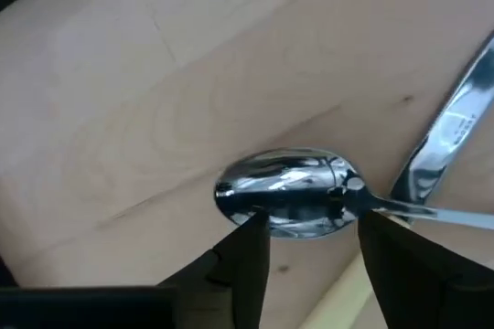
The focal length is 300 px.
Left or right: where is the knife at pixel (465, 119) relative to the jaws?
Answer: right
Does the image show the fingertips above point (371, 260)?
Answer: yes
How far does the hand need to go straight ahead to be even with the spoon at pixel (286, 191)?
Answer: 6 millimeters
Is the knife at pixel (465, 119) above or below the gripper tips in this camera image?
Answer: above
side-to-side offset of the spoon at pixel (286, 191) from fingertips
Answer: left by 9 millimeters
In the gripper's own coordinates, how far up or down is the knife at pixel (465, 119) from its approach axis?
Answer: up by 32 millimeters
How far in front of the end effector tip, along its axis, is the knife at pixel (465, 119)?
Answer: 29 millimeters
